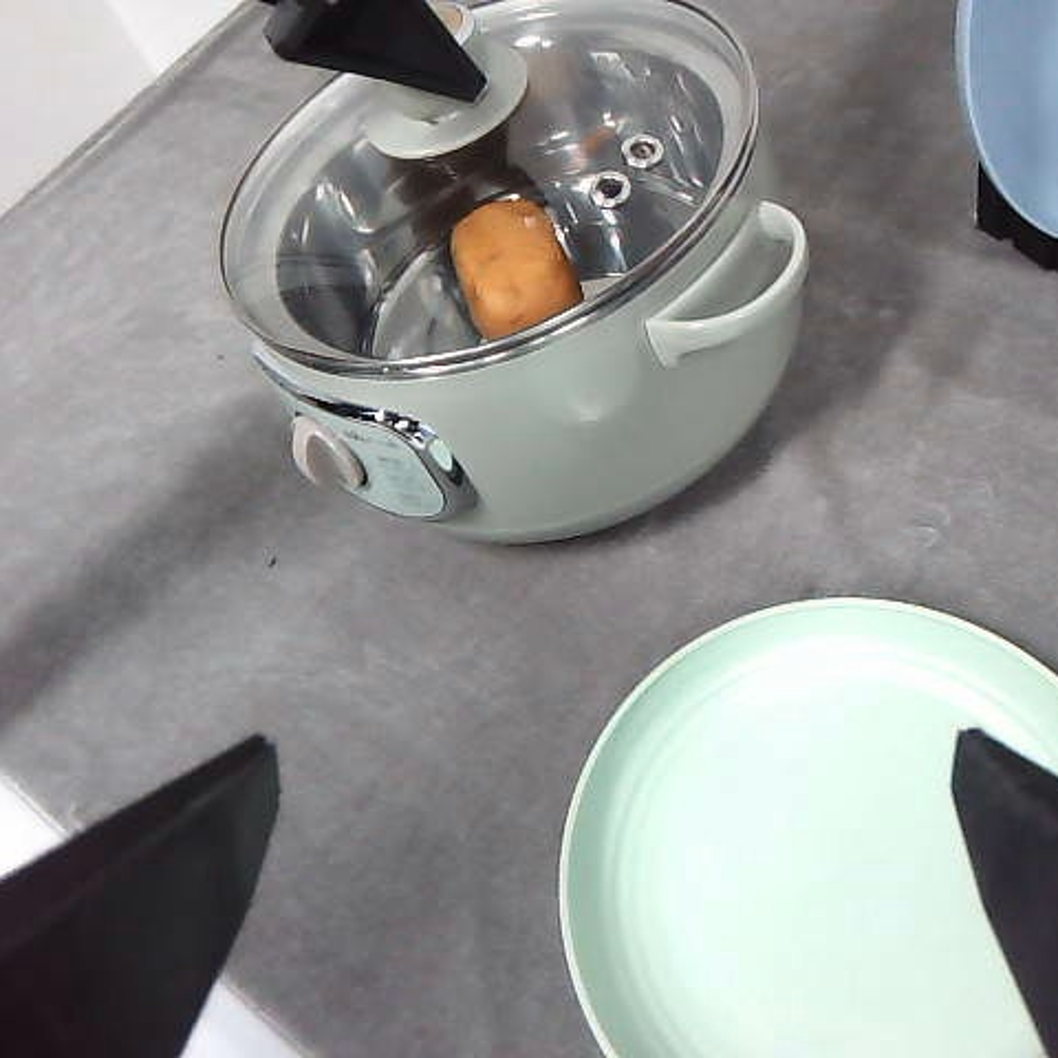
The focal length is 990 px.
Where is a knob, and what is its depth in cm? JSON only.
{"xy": [325, 461], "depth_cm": 42.2}
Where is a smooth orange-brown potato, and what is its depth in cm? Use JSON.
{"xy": [516, 274], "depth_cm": 44.5}
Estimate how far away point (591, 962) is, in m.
0.346
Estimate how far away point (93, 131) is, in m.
0.840
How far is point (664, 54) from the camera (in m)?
0.449
